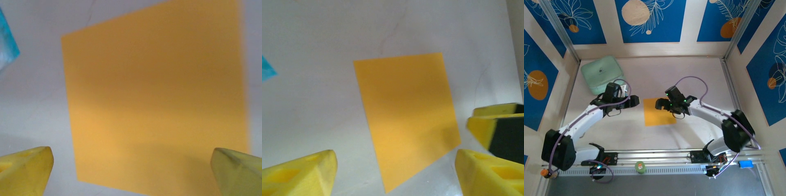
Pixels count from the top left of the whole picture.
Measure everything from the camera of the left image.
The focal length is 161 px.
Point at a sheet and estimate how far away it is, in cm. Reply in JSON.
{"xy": [155, 93], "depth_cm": 16.2}
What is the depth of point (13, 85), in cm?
26.3
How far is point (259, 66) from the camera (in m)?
0.125
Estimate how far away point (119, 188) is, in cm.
19.1
